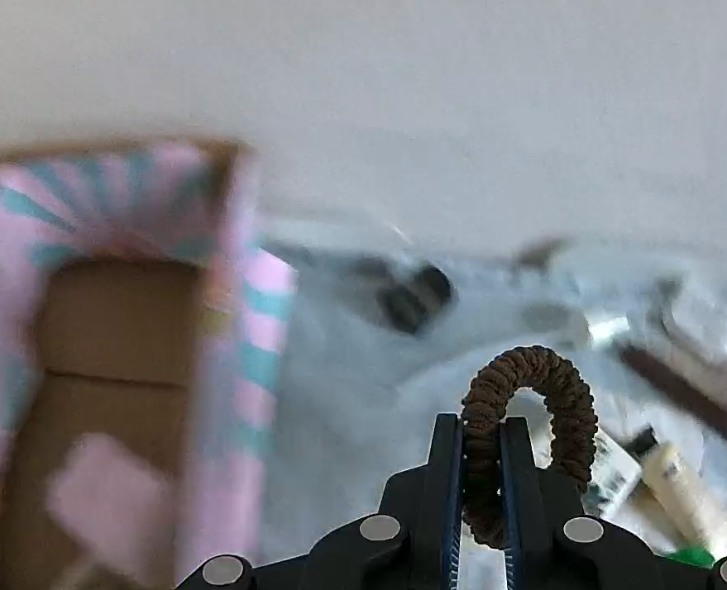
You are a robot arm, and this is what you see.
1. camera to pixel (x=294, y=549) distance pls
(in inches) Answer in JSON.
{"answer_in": 8.5}
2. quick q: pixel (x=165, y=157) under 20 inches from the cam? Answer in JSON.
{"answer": true}
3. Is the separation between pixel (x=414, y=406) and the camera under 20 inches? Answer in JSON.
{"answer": true}
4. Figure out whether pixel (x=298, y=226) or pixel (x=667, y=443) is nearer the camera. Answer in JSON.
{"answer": "pixel (x=667, y=443)"}
